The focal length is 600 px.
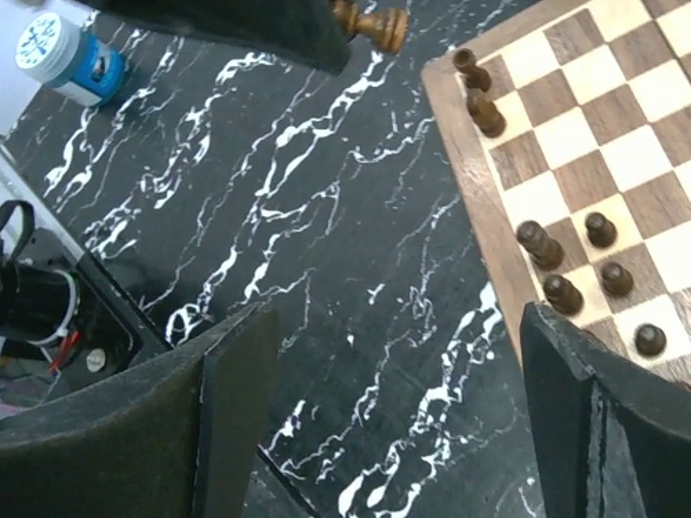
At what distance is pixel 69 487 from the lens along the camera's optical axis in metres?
0.07

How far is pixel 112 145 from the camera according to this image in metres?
0.60

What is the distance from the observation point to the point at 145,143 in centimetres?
57.6

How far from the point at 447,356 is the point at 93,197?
0.39 metres

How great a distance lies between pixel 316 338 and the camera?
16.46 inches

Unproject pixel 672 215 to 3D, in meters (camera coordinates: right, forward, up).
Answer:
(0.170, 0.290, 0.022)

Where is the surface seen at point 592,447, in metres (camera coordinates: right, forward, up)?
(0.036, 0.084, -0.028)

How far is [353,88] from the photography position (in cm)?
46.2

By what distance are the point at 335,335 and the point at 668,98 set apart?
25.3cm

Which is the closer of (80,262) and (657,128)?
(657,128)

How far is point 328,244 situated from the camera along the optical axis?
434mm

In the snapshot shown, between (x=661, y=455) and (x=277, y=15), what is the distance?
0.17 m

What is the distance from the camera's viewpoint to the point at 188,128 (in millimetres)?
550

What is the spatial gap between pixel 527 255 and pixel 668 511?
0.28m

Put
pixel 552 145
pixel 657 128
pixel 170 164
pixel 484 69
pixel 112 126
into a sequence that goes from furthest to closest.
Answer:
1. pixel 112 126
2. pixel 170 164
3. pixel 484 69
4. pixel 552 145
5. pixel 657 128

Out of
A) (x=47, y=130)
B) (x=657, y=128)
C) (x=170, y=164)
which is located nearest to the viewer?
(x=657, y=128)

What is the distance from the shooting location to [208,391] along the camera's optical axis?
10.7 centimetres

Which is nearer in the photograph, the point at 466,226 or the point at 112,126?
the point at 466,226

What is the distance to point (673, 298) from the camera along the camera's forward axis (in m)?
0.28

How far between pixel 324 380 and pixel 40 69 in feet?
1.32

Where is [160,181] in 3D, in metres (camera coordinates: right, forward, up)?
(-0.159, 0.549, 0.069)

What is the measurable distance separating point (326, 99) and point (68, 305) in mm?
274
